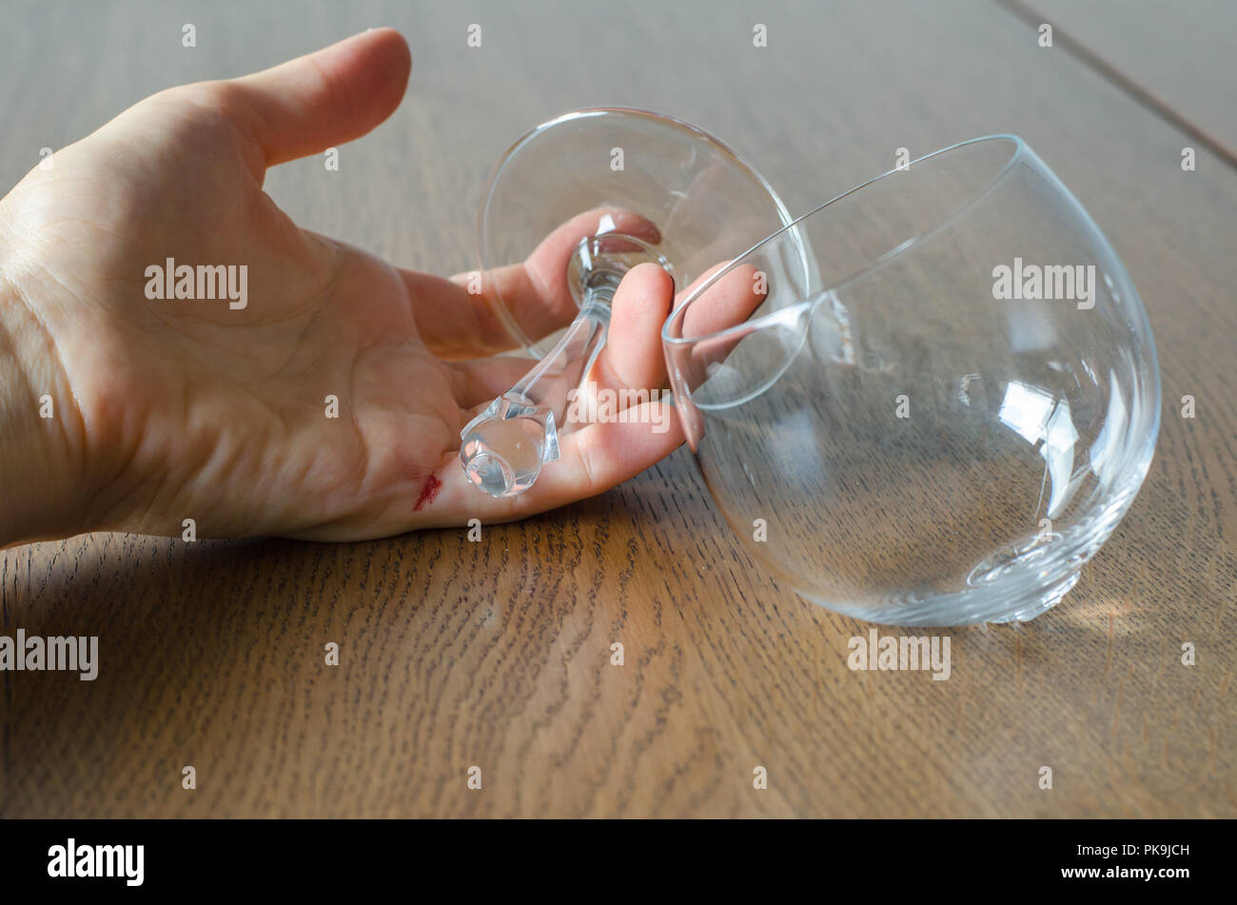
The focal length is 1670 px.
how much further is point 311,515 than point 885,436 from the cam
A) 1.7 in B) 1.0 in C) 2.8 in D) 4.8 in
C)
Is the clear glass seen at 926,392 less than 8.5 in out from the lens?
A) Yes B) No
B)
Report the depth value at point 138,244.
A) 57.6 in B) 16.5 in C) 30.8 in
B)
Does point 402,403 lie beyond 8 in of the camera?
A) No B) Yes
B)
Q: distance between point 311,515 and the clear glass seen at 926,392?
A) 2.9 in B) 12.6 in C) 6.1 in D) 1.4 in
C)
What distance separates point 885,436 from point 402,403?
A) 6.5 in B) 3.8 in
A)
